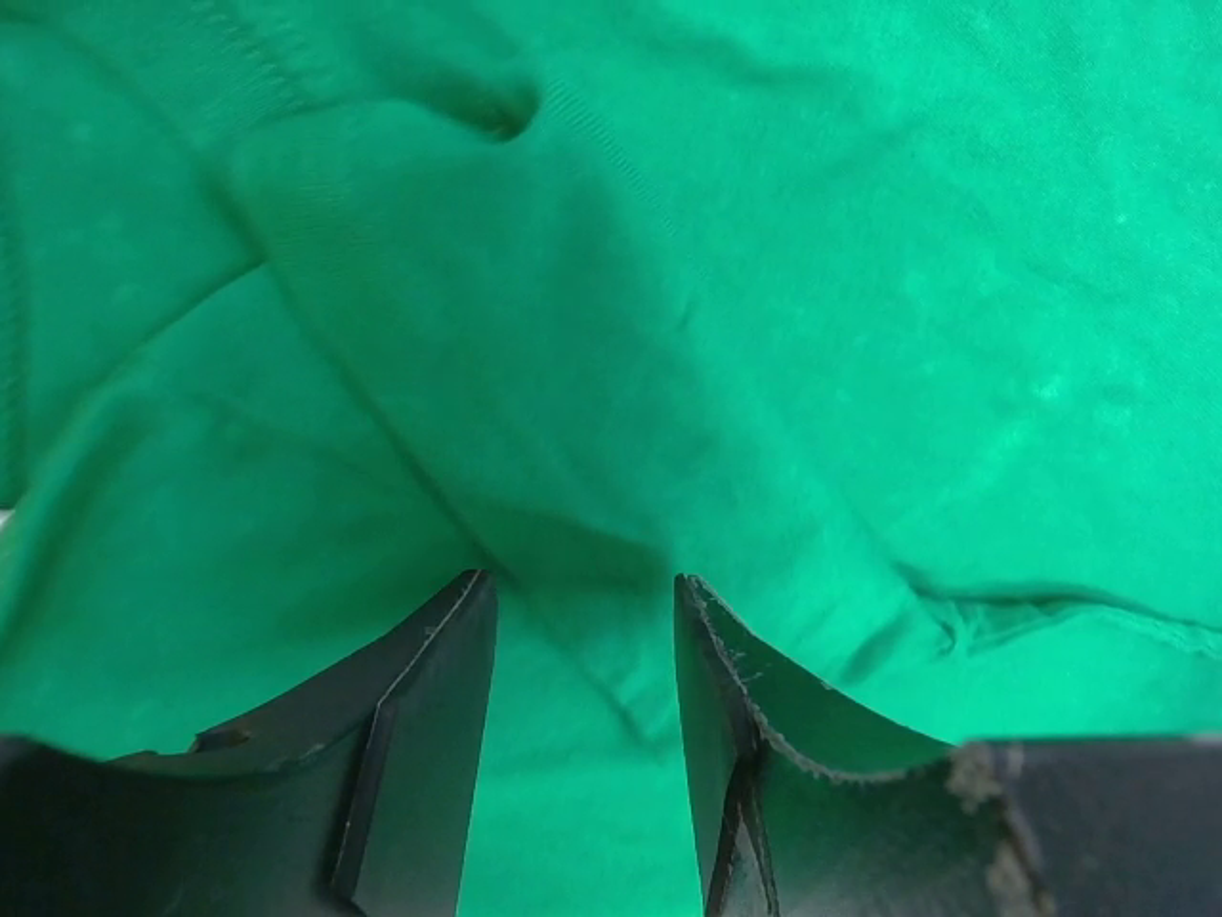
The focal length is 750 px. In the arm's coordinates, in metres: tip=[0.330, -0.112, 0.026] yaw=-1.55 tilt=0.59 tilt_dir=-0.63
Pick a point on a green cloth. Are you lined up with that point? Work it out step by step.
Green cloth: at (808, 304)
Spot straight below the gripper: (563, 561)
Gap right in the picture ≈ 0.059 m
Gap up in the picture ≈ 0.050 m
Picture right, in the arm's axes = (cos(yaw), sin(yaw)) = (cos(-1.55), sin(-1.55)) = (0.021, -1.000)
Picture up, in the arm's axes = (-sin(yaw), cos(yaw)) = (1.000, 0.021)
Move = gap right × picture right + gap up × picture up = 0.059 × (0.021, -1.000) + 0.050 × (1.000, 0.021) = (0.051, -0.058) m
Goal = tip + move = (0.330, -0.112) + (0.051, -0.058) = (0.381, -0.170) m
Distance to move = √(0.051² + (-0.058)²) = 0.077 m
Lined up (within 0.02 m)? 0.077 ≥ 0.02, so no
